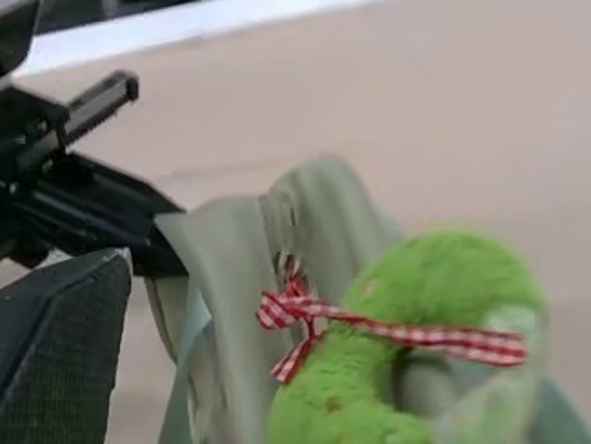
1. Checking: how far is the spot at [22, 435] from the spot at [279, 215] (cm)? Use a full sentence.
The Euclidean distance from the spot at [22, 435] to the spot at [279, 215] measures 16 cm.
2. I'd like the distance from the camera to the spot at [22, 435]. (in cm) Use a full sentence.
The distance between the lens and the spot at [22, 435] is 7 cm.
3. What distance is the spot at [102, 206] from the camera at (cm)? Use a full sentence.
The depth of the spot at [102, 206] is 25 cm.
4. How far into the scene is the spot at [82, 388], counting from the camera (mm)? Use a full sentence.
The camera sees the spot at [82, 388] at a depth of 84 mm.
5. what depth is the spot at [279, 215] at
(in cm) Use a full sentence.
The camera sees the spot at [279, 215] at a depth of 23 cm.
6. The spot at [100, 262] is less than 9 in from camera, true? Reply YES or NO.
YES
